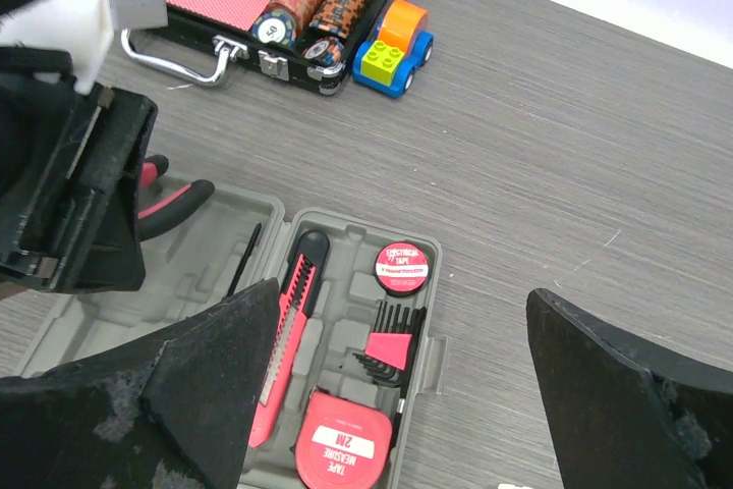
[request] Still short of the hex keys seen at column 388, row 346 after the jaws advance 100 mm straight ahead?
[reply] nope
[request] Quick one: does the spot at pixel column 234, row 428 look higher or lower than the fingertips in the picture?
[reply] lower
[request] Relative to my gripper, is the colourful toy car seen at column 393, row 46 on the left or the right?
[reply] left
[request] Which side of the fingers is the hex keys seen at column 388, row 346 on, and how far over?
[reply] left: 13 mm
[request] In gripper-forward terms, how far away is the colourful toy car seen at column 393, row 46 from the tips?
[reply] 341 mm
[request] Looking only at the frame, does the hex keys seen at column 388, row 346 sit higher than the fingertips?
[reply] nope
